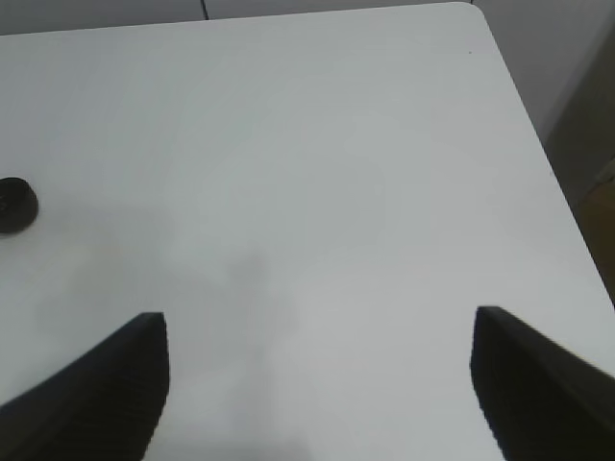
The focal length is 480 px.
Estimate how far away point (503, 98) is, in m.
0.534
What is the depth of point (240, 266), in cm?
40.0
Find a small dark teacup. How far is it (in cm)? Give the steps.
Location: (15, 206)
Edges: (19, 178), (19, 231)
Size in the image = 231 - 178 = 53 px
Physical size ≈ 4.7 cm
Distance from the camera = focal length × physical size / size in the image = 480 × 4.7 / 53 = 42.6 cm
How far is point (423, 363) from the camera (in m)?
0.352
